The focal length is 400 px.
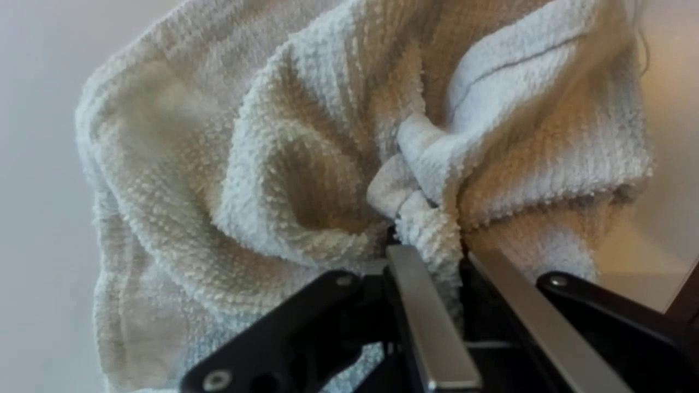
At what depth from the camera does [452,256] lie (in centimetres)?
12.1

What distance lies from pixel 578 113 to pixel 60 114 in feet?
0.688

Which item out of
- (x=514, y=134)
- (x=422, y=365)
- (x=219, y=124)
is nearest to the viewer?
(x=422, y=365)

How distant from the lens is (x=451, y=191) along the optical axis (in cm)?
12.5

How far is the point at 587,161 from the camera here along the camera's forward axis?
0.127 meters

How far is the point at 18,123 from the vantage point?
18.2 cm

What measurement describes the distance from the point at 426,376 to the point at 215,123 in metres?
0.123

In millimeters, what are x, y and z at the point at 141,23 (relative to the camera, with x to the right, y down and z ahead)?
(-88, -73, 167)

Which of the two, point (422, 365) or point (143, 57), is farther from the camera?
point (143, 57)

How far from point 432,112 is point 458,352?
9.6 centimetres

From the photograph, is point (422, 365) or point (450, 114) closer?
point (422, 365)

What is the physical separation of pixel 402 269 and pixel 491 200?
1.69 inches

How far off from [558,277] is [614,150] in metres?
0.049

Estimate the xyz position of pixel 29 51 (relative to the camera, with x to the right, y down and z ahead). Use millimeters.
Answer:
(-140, -64, 175)

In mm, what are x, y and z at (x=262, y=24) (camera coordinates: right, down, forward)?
(-35, -67, 155)

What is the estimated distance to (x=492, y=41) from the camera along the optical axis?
0.129m

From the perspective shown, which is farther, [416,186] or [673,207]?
[673,207]

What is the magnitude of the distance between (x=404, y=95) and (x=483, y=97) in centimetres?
2.7

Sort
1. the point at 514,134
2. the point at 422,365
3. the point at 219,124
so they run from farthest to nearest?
the point at 219,124 → the point at 514,134 → the point at 422,365

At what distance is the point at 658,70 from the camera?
0.159 m

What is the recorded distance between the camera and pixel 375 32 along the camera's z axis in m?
0.129

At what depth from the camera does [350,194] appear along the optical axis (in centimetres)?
14.4

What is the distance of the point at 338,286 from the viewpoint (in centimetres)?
10.8
